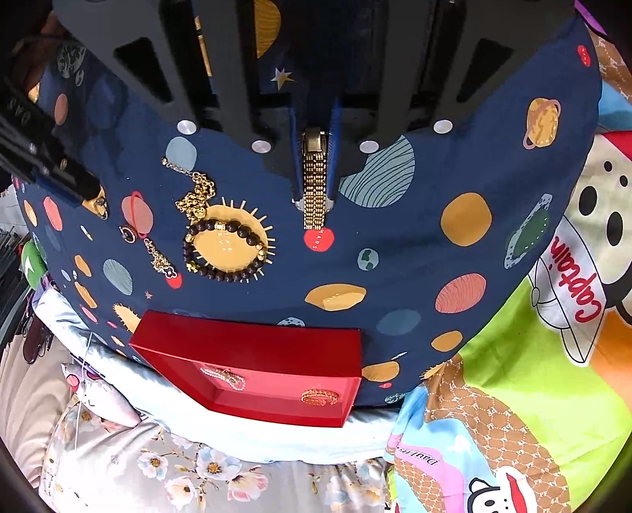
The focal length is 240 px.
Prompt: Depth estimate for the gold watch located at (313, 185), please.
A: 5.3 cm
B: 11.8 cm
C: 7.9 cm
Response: B: 11.8 cm

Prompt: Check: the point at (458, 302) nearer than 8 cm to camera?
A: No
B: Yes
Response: A: No

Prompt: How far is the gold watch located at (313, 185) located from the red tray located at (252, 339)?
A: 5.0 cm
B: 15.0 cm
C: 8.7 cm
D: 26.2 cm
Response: B: 15.0 cm

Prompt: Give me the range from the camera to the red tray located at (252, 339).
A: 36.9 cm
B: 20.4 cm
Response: B: 20.4 cm

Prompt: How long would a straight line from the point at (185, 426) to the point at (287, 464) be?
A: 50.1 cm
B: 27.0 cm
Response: A: 50.1 cm

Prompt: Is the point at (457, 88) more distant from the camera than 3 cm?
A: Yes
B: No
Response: A: Yes

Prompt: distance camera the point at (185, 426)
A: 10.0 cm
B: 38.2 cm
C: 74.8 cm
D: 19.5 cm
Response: C: 74.8 cm

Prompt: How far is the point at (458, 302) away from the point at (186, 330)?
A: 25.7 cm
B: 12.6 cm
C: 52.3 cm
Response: A: 25.7 cm

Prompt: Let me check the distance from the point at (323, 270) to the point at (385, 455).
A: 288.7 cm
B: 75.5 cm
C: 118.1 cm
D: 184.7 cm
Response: B: 75.5 cm

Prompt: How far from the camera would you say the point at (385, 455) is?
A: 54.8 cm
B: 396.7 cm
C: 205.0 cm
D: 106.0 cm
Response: A: 54.8 cm

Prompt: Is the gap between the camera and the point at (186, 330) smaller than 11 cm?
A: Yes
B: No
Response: B: No

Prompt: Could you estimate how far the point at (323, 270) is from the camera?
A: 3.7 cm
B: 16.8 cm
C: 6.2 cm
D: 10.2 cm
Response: B: 16.8 cm

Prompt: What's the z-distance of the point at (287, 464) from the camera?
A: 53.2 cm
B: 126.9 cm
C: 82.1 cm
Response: C: 82.1 cm

